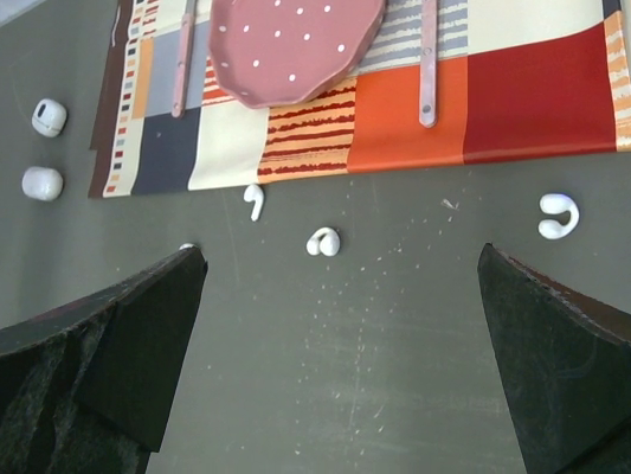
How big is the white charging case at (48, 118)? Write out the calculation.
Physical size ≈ 4.4 cm
Edges: (41, 133), (57, 102)
Apparent size = √((57 - 41)² + (133 - 102)²) = 35 px
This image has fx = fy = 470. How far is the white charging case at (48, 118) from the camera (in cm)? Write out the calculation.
Distance from the camera = focal length · physical size / apparent size = 470 · 4.4 / 35 = 59.1 cm
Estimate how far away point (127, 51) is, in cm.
56.1
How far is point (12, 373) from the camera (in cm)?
6.4
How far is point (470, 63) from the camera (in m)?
0.334
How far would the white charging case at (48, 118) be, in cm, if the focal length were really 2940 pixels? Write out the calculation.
Distance from the camera = focal length · physical size / apparent size = 2940 · 4.4 / 35 = 369.6 cm
